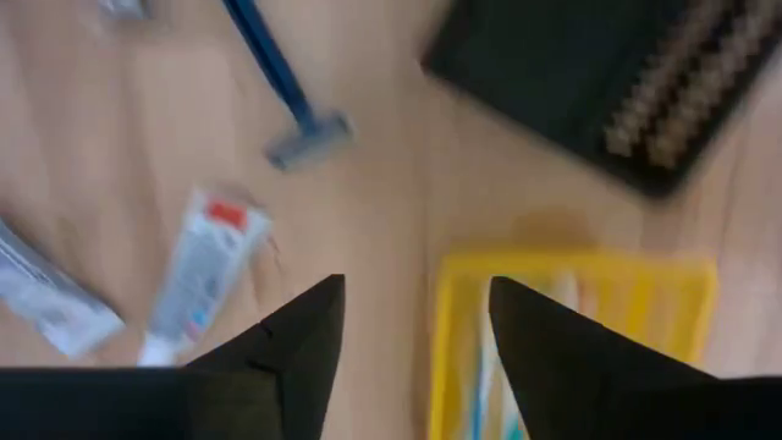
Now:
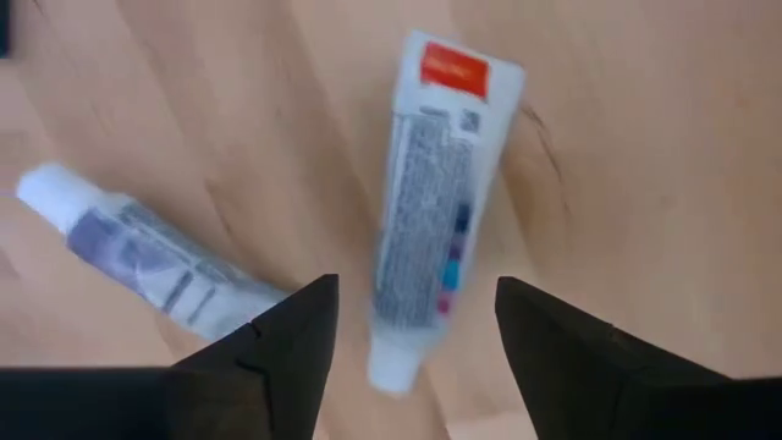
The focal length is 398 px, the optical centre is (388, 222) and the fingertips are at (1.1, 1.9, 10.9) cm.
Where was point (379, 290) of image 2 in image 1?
[153, 316]
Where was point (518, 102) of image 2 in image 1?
[266, 235]
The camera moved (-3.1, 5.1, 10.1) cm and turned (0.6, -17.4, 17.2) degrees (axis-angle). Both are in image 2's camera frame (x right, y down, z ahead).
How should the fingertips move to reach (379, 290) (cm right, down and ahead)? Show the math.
Match in image 1: (153, 316)
Lens distortion: small
With the camera's turn undone = (153, 316) rotated by (-0.6, 17.4, -17.2) degrees = (326, 352)
Parallax in y = 352 - 290 = 62 px
Pixels from centre = 352 - 222 = 130 px
Depth = (focal length × move down - pixels from centre × move ahead) / parallax = (398 × 5.1 - 130 × 10.1) / 62 = (2029.8 - 1313) / 62 = 716.8 / 62 = 11.6 cm
Right of the camera = (x - centre x) × depth / focal length = (379 - 388) × 11.6 / 398 = -0.3 cm
Down from the camera = (y - centre y) × depth / focal length = (290 - 222) × 11.6 / 398 = 2.0 cm
Offset = (right, down, depth) - fingertips = (-0.3, 2.0, 11.6) - (1.1, 1.9, 10.9) = (-1.4, 0.1, 0.7) cm
Between the fingers? maybe
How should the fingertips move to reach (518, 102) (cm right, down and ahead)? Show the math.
Match in image 1: (266, 235)
Lens distortion: small
With the camera's turn undone = (266, 235) rotated by (-0.6, 17.4, -17.2) degrees = (398, 255)
Parallax in y = 255 - 102 = 153 px
Pixels from centre = 255 - 222 = 33 px
Depth = (focal length × move down - pixels from centre × move ahead) / parallax = (398 × 5.1 - 33 × 10.1) / 153 = (2029.8 - 333.3) / 153 = 1696.5 / 153 = 11.1 cm
Right of the camera = (x - centre x) × depth / focal length = (518 - 388) × 11.1 / 398 = 3.6 cm
Down from the camera = (y - centre y) × depth / focal length = (102 - 222) × 11.1 / 398 = -3.3 cm
Offset = (right, down, depth) - fingertips = (3.6, -3.3, 11.1) - (1.1, 1.9, 10.9) = (2.5, -5.2, 0.2) cm
Between the fingers? no
